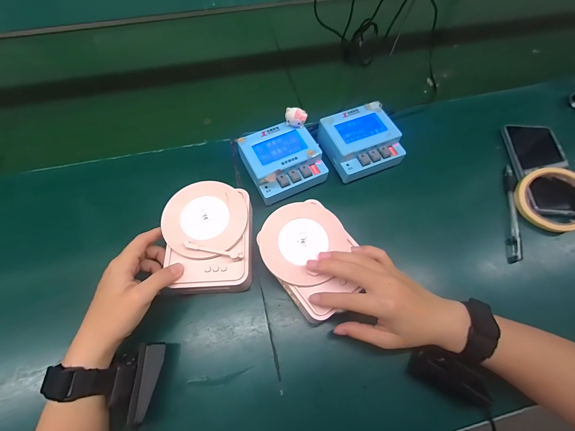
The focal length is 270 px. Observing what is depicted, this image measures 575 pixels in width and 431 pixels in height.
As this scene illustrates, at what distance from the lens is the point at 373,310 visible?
0.26m

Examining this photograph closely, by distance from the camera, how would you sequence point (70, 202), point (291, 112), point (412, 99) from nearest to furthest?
point (291, 112) < point (70, 202) < point (412, 99)

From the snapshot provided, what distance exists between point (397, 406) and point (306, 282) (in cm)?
17.1

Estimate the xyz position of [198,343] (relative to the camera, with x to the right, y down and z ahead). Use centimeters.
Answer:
(-10.1, 14.6, 30.4)

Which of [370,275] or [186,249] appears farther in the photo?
[186,249]

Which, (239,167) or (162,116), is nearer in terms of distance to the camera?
(239,167)

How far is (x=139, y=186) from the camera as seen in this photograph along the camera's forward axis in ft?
1.67

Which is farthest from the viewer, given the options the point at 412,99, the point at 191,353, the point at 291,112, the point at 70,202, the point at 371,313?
the point at 412,99

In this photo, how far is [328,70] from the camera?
1.832 feet

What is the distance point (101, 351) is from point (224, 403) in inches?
5.28

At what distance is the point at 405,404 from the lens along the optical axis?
296mm

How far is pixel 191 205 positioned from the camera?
33.4 centimetres

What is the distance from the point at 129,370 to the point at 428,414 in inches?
12.20

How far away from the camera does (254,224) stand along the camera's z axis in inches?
14.91

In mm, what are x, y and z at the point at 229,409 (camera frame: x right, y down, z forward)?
(-61, 206, 285)

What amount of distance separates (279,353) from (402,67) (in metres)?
0.56

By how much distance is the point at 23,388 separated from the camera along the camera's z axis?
28.9 centimetres

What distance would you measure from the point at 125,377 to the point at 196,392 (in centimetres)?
7.6

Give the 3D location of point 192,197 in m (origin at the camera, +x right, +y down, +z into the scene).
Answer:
(-0.121, -0.023, 0.339)

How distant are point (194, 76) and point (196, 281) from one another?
0.51m

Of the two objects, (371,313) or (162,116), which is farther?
(162,116)

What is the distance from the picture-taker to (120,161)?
18.81 inches

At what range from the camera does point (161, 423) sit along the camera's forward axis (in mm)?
267
